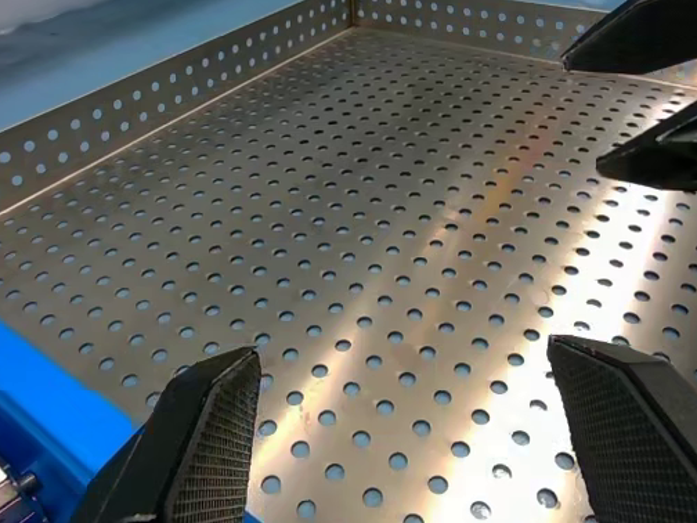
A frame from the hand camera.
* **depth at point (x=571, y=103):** 39.1 centimetres
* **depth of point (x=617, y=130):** 35.7 centimetres
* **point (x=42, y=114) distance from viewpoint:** 33.3 centimetres
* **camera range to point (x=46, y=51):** 49.8 centimetres
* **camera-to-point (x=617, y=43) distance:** 20.0 centimetres
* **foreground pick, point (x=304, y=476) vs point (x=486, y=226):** point (x=304, y=476)
